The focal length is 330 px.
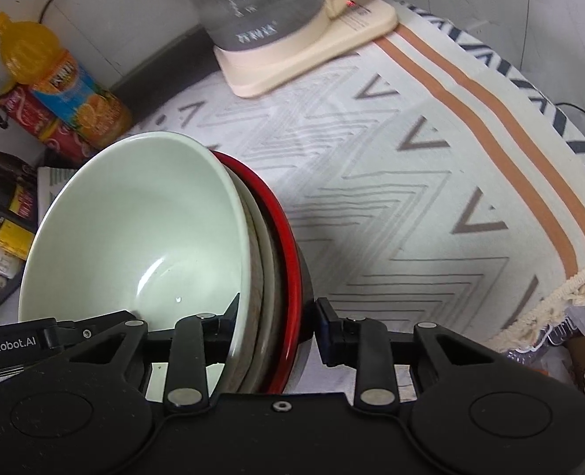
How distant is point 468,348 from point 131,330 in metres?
0.092

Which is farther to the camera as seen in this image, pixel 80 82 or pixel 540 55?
pixel 540 55

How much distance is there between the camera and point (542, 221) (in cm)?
19.9

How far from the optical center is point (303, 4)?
279mm

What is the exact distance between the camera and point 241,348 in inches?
3.54

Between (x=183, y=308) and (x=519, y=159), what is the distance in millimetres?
278

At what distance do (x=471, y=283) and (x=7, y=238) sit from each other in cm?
54.2

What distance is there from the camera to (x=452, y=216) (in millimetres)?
228

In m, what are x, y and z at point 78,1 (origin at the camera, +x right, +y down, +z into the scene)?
(-0.303, -0.332, 0.298)

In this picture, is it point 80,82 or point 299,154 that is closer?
point 299,154

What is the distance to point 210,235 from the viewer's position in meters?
0.172

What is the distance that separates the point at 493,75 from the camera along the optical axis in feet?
0.829

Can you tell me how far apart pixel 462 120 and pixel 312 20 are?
0.630ft

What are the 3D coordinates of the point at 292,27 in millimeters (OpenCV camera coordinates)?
(2, -220, 294)

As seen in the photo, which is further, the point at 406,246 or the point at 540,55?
the point at 540,55

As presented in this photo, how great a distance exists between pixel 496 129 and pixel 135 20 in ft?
1.610

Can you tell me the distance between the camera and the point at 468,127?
243 mm

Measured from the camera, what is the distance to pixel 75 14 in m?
0.311

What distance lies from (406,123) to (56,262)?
0.291 m

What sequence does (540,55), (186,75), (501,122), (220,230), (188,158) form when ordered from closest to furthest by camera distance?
(188,158)
(220,230)
(501,122)
(186,75)
(540,55)

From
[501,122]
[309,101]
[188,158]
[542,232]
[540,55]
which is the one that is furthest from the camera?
[540,55]

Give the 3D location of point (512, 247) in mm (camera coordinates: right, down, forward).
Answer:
(163, 9, 203)

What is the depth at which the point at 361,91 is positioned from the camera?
0.997 feet
